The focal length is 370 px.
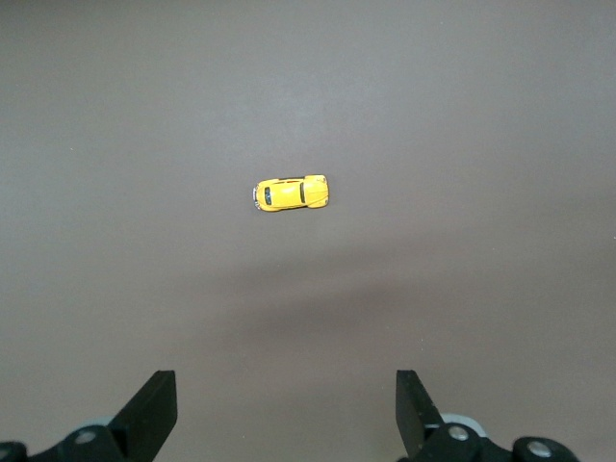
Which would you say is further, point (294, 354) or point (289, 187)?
point (294, 354)

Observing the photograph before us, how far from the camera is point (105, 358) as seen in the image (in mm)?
606

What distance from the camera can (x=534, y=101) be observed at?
1.788ft

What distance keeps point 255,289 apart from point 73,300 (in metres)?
0.291

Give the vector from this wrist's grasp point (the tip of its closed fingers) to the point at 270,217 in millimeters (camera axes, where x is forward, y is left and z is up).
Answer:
(406, 51, 90)

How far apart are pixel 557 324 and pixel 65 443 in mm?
694

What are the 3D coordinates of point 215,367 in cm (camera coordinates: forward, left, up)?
(61.0, 15.7, -21.7)

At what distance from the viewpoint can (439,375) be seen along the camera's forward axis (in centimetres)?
61.6

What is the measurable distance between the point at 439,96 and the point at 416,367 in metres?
0.427

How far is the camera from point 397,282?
23.20 inches

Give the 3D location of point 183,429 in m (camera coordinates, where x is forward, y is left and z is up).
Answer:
(0.628, 0.217, -0.330)

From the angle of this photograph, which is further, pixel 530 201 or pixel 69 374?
pixel 69 374

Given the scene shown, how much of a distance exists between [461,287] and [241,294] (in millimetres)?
350

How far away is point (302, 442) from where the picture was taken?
635 mm

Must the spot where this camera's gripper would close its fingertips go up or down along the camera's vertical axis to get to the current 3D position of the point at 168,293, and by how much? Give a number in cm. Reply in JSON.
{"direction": "down", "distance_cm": 2.9}

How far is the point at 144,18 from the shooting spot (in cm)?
52.1

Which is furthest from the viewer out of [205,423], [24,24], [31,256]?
[205,423]

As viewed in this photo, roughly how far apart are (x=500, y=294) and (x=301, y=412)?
0.381m

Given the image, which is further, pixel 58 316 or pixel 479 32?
pixel 58 316

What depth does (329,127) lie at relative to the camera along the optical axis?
54.9 cm

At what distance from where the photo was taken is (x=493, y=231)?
1.893ft

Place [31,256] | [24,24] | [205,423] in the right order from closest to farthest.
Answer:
[24,24], [31,256], [205,423]

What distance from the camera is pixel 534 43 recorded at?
532 millimetres

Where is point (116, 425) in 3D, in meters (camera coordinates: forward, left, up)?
(0.115, 0.061, -0.060)

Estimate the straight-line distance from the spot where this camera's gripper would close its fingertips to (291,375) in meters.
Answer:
0.481

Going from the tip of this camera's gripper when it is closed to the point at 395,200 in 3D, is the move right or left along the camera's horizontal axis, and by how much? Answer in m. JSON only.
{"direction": "right", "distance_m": 0.138}

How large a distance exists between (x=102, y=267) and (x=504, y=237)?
2.068 feet
